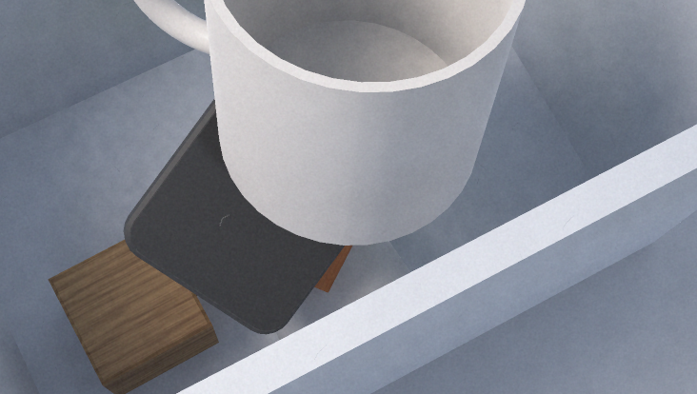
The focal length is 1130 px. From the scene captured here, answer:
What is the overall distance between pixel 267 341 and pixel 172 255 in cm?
12.4

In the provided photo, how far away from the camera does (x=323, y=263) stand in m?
0.424

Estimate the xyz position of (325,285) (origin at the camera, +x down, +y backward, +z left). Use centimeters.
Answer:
(3.6, -45.7, 0.9)

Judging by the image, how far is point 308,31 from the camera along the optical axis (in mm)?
396

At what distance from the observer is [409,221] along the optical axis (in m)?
0.357

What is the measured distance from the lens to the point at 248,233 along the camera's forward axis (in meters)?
0.413

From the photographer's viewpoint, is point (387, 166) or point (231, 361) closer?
point (387, 166)

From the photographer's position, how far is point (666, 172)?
0.322m

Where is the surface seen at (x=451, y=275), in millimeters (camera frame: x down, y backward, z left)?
(22, -310, -28)

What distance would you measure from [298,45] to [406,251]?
16.8cm

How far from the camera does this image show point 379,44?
39.5cm

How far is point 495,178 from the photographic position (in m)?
0.547

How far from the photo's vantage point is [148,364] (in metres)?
0.472

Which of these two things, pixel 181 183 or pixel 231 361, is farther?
pixel 231 361

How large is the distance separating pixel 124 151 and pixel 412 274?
26.6 cm

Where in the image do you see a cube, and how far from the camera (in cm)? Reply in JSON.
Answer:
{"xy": [130, 318], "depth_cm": 46.8}

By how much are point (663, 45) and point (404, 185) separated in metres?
0.150
